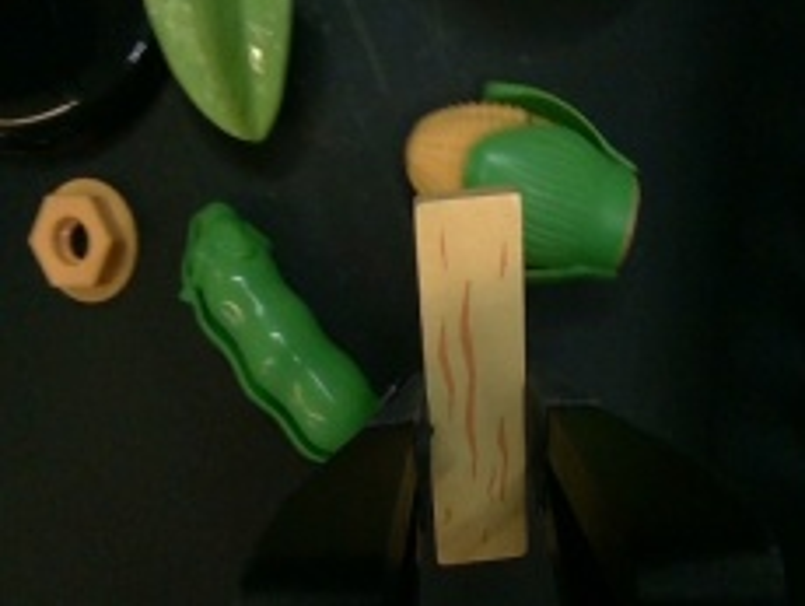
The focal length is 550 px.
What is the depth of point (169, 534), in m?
0.207
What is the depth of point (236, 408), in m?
0.206
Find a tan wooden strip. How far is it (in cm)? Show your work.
Pixel: (467, 246)
Edge pixels: (430, 380), (524, 375)
Size in the image = √((524 - 430)² + (380 - 375)²) = 94 px
Real size ≈ 2.1 cm
Distance from the camera = focal length · real size / size in the image = 550 · 2.1 / 94 = 12.3 cm
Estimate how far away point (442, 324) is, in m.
0.121
